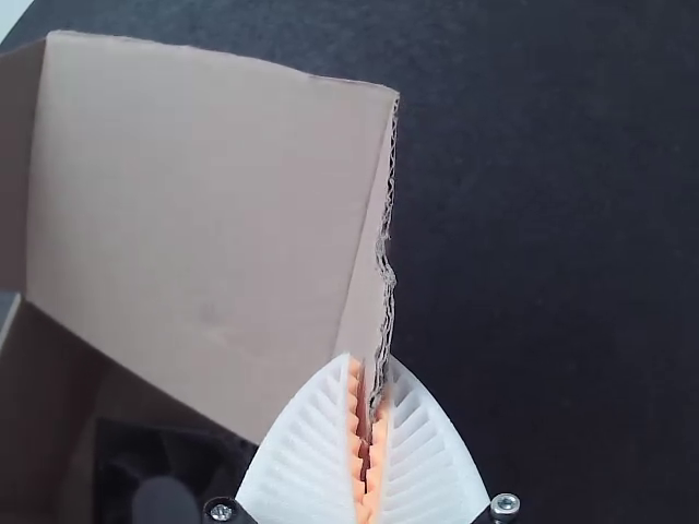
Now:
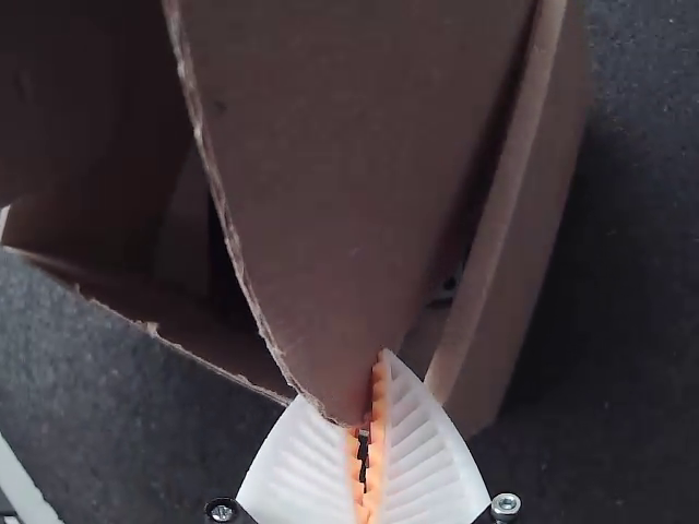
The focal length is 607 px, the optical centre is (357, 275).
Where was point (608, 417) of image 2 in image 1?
out of view
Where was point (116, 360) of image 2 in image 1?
out of view
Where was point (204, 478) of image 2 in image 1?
out of view
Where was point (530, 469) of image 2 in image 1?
out of view
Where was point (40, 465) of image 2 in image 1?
out of view
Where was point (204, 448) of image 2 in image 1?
out of view
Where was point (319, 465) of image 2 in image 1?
moved
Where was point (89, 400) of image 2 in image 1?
out of view
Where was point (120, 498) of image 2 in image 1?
out of view
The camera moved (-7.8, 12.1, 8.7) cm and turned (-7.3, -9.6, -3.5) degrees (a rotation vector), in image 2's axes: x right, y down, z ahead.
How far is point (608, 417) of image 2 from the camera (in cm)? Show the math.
Match in image 1: out of view, so can't triangulate
Depth ≈ 18.6 cm
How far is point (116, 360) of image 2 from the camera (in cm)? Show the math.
Match in image 1: out of view, so can't triangulate
Depth ≈ 26.7 cm
